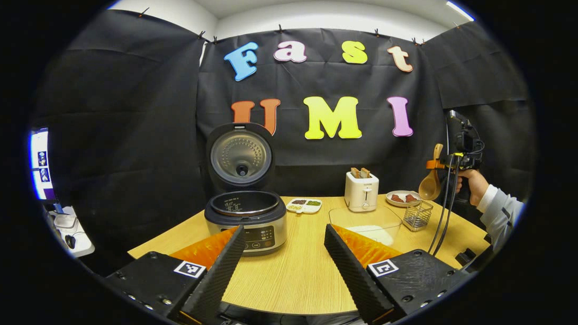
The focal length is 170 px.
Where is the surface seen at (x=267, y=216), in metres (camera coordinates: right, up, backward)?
(-0.053, -0.150, -0.389)

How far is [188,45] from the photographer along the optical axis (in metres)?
0.80

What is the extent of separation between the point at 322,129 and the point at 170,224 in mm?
1176

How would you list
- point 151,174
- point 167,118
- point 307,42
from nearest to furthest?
point 151,174
point 167,118
point 307,42

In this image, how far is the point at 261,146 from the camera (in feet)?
1.71

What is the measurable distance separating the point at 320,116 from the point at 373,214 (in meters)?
0.70

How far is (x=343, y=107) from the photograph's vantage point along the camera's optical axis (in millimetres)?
968

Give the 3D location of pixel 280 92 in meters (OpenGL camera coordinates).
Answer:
(-0.054, 0.514, -1.005)

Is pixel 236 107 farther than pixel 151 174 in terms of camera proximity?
Yes

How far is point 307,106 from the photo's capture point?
3.267 feet

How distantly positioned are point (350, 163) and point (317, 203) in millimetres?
375

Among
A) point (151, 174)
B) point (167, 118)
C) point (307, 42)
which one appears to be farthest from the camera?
point (307, 42)

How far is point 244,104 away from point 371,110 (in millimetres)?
833

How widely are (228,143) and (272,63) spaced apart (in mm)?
869

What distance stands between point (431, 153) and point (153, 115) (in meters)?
1.84

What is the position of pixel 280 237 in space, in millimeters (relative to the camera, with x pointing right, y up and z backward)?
(-22, -225, -402)

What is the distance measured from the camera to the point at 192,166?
988 millimetres

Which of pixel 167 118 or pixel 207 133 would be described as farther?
pixel 207 133

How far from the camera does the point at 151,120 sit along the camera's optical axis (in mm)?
712

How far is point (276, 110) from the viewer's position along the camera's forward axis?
1013mm

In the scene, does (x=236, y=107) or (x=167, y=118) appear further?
(x=236, y=107)

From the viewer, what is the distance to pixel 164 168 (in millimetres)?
804

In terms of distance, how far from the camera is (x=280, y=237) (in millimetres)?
400
